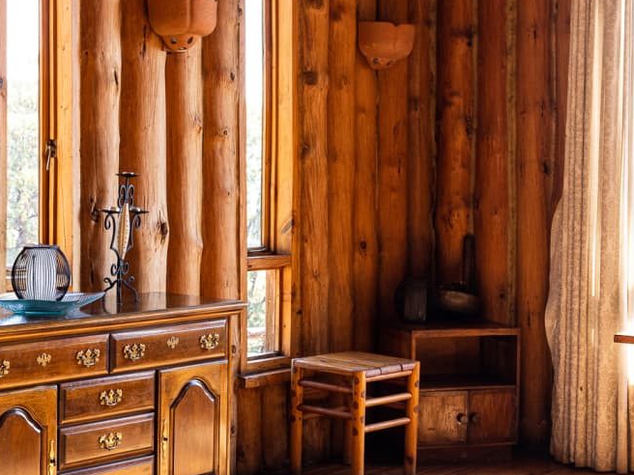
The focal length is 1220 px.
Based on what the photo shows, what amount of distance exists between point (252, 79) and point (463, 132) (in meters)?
1.32

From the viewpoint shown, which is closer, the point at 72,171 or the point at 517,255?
the point at 72,171

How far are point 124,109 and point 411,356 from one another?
201cm

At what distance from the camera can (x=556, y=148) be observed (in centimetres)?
666

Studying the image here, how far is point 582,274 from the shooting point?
645 cm

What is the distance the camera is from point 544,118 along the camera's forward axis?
6.66 meters

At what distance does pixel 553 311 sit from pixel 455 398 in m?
0.71

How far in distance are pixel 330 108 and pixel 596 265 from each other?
1.60m

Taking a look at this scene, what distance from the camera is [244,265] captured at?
607 cm

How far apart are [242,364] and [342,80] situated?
5.29 feet

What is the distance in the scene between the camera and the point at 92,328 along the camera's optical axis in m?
4.56

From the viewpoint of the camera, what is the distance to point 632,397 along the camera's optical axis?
20.9ft

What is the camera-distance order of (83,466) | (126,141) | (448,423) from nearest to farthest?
(83,466) < (126,141) < (448,423)

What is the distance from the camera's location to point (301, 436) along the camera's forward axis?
6220 millimetres

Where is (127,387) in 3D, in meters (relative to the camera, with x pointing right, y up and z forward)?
(-0.73, -0.58, 4.71)

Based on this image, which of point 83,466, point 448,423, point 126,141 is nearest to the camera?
point 83,466

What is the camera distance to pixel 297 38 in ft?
20.7

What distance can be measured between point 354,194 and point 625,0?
171 cm

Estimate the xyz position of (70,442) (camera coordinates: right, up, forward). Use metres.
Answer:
(-0.92, -0.76, 4.51)

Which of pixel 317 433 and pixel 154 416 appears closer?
pixel 154 416

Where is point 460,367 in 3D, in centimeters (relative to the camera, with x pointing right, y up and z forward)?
(80, -72, 690)

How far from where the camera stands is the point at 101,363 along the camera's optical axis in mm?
4610

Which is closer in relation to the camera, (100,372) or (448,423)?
(100,372)
